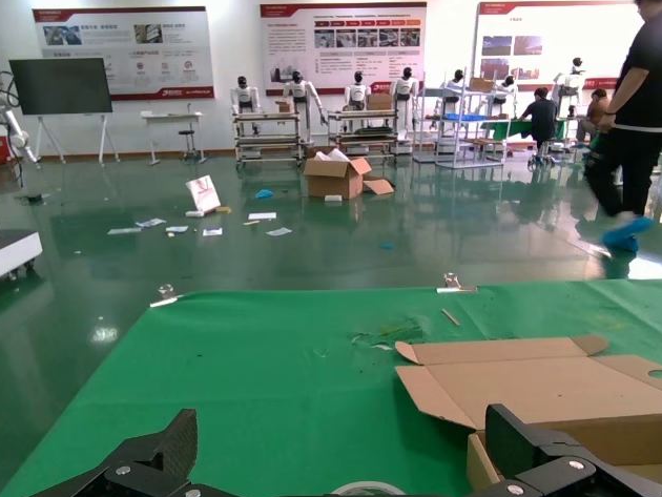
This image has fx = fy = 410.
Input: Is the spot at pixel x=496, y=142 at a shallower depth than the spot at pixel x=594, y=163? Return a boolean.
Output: False
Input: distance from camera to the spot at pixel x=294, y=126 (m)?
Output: 5.47 m
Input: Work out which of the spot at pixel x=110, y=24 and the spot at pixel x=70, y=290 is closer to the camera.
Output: The spot at pixel x=70, y=290
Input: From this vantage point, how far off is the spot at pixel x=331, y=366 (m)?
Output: 0.60 m
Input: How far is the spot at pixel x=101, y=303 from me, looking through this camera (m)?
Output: 2.15 m
